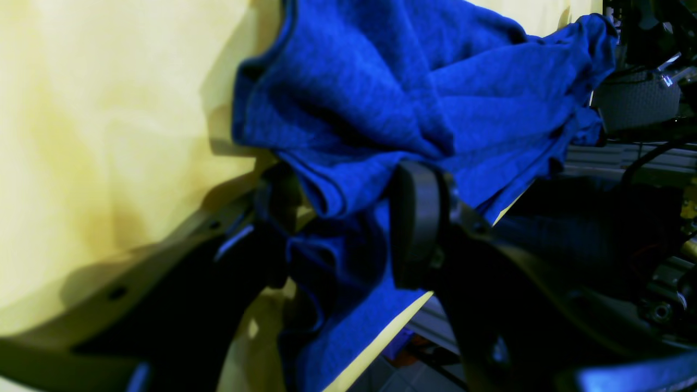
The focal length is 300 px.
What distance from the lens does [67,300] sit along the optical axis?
0.083m

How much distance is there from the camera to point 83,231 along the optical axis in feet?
0.271

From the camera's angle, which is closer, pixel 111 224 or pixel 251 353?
pixel 111 224

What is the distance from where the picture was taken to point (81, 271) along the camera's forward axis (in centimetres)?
8.4

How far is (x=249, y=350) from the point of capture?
126 millimetres

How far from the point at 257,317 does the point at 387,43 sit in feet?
0.407

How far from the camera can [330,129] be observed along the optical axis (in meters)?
0.112

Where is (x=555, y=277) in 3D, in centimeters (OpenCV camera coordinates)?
(4.2, 1.7, 6.2)

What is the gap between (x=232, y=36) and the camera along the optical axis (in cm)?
9.7

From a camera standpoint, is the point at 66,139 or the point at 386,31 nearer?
the point at 66,139

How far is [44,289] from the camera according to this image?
0.079m

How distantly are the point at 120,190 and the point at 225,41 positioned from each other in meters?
0.057

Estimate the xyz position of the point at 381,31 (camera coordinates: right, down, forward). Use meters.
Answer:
(0.011, -0.068, 0.120)

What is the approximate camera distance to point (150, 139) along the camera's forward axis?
89 millimetres

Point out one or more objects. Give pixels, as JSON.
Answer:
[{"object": "T-shirt", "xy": [381, 81]}]

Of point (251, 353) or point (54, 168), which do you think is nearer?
point (54, 168)
